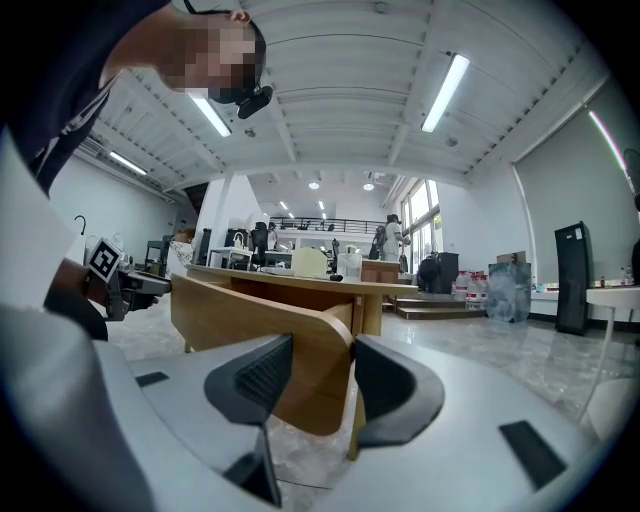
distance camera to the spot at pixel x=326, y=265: 0.57 meters
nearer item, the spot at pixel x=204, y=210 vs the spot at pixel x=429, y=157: The spot at pixel x=429, y=157
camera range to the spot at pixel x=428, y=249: 4.64 meters
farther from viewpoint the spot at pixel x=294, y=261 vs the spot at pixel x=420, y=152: The spot at pixel x=420, y=152
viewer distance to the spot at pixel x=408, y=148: 2.28 meters
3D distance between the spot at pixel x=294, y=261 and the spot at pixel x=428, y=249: 5.58 meters
